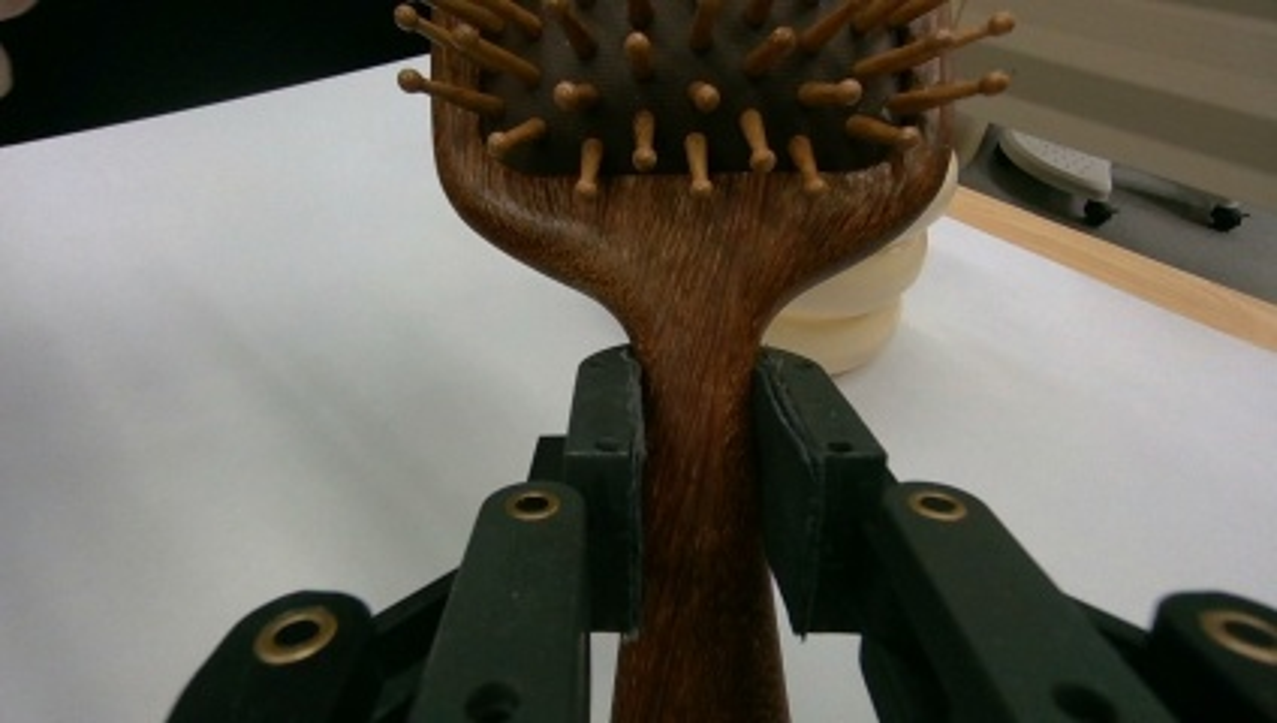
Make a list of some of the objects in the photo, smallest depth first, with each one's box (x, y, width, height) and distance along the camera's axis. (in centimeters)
1. cream plastic object: [765, 160, 193, 214], 26.7 cm
2. cream plastic object: [1000, 130, 111, 69], 162.7 cm

